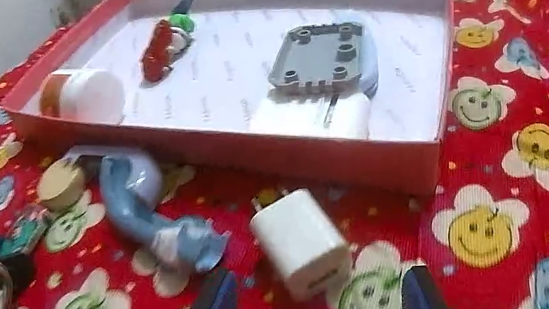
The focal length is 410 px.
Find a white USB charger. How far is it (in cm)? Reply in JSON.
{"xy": [299, 244], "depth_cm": 13.4}
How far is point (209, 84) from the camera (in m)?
0.236
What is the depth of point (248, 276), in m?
0.154
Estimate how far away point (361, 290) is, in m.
0.145
